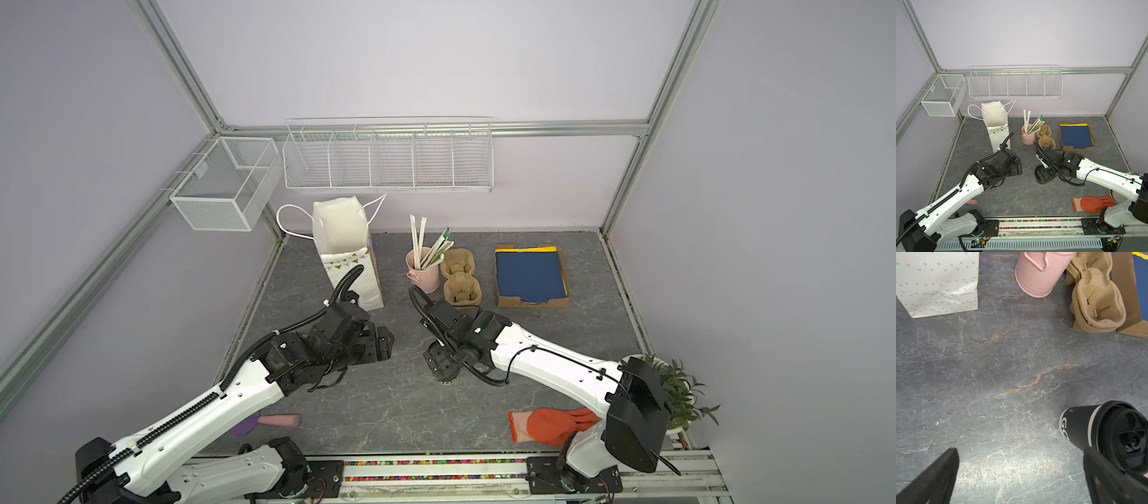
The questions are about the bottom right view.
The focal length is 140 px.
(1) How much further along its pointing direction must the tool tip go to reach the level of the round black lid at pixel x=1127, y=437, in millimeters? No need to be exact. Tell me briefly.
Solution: The round black lid at pixel x=1127, y=437 is 58 mm ahead.
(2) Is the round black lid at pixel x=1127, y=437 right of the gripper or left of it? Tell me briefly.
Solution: right
